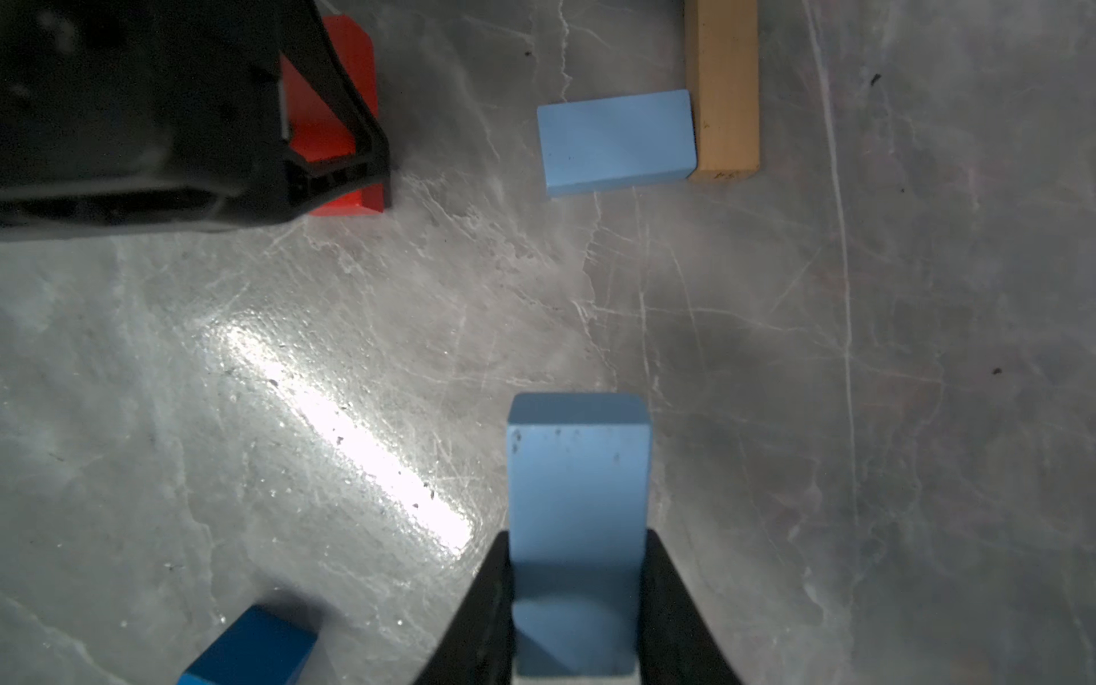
What's the end-to-end length of the long light blue block near (614, 141)?
60 millimetres
Find the distance between the long light blue block near (614, 141) and the camera.
149 millimetres
